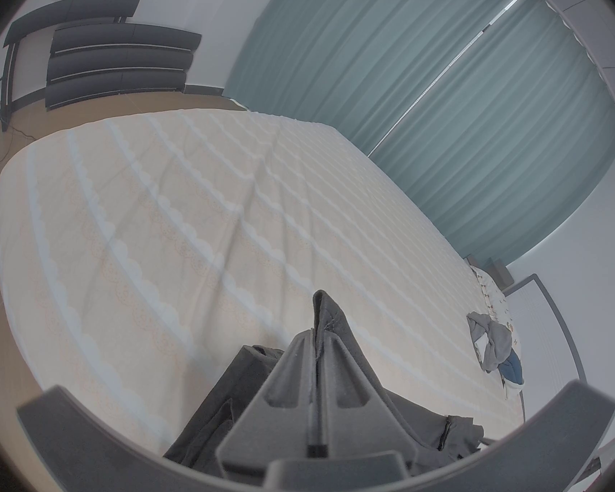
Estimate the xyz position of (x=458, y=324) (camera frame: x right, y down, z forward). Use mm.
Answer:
(486, 261, 470)

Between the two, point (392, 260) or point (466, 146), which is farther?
point (466, 146)

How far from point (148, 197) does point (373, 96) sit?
1.541m

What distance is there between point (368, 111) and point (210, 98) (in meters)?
1.547

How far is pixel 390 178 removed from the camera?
135.4cm

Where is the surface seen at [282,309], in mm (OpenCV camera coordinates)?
(-29, 75, 215)

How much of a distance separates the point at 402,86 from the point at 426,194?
0.848m

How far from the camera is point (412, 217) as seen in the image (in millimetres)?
842

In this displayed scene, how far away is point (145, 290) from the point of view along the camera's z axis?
0.141m

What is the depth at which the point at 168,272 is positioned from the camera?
16.3 cm

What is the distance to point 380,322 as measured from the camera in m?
0.289

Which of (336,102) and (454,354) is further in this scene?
(336,102)

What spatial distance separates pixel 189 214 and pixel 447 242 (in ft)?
4.637

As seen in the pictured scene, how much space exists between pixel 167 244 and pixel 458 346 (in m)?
0.687

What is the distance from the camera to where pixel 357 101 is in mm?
1156

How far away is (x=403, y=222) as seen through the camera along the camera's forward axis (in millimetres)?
695

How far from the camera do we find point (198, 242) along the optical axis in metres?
0.201

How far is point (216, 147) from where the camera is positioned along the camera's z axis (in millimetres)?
319

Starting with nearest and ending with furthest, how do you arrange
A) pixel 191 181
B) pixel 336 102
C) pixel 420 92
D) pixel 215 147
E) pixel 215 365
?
1. pixel 215 365
2. pixel 191 181
3. pixel 215 147
4. pixel 420 92
5. pixel 336 102

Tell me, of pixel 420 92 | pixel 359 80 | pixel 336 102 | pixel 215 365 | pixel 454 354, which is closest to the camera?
pixel 215 365

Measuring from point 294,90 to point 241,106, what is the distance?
24.80 inches

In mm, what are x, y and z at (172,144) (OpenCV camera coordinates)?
(-236, -173, 256)
